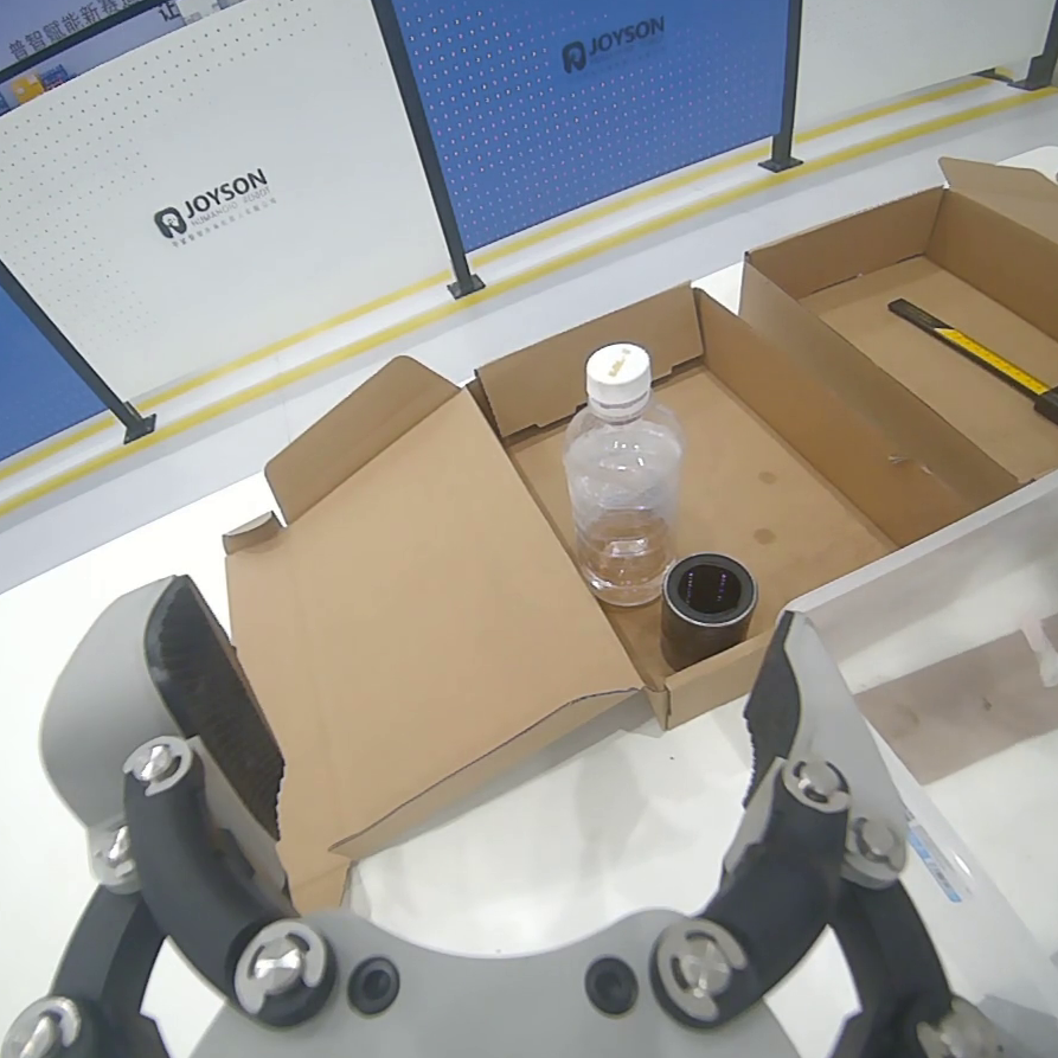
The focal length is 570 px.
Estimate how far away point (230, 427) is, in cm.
212.9
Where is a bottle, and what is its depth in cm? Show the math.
Pixel: (622, 502)
Endpoints: (563, 468), (681, 480)
Size in the image = sqrt((681 - 563)^2 + (480 - 468)^2) = 119 px
True size ≈ 6.5 cm
Depth = focal length * true size / size in the image = 570 * 6.5 / 119 = 31.1 cm
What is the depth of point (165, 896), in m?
0.071
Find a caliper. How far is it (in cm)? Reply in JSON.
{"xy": [1015, 369], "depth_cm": 42.8}
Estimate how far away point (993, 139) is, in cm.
200.6
